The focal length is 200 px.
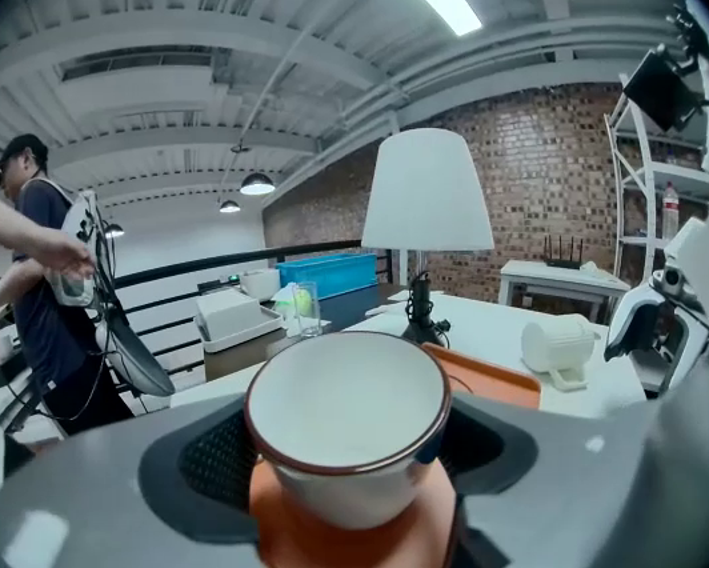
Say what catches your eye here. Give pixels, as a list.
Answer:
- cup (345, 422)

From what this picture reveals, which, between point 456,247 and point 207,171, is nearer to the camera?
point 456,247

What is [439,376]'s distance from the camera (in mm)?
82

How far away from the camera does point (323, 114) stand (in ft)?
7.355

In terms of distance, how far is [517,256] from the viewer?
1605 millimetres

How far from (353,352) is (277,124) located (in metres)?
3.874

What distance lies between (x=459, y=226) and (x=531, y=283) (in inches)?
47.59

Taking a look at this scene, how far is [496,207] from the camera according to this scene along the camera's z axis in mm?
1671

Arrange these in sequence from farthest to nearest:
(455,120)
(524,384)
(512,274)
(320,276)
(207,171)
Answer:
(207,171) → (455,120) → (512,274) → (320,276) → (524,384)

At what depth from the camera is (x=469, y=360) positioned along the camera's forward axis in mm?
196

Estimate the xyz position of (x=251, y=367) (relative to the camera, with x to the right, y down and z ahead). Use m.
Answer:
(-0.201, 0.163, 0.347)

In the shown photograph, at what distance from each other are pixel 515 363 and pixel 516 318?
23.3 centimetres

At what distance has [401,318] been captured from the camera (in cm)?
53.6

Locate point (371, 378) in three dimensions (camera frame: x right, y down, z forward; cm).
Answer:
(0.8, 4.4, 8.8)

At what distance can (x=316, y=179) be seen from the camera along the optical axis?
3.731 meters

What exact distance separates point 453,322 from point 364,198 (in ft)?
9.272

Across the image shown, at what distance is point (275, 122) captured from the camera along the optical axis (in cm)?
258.4

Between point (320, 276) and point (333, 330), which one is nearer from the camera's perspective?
point (333, 330)
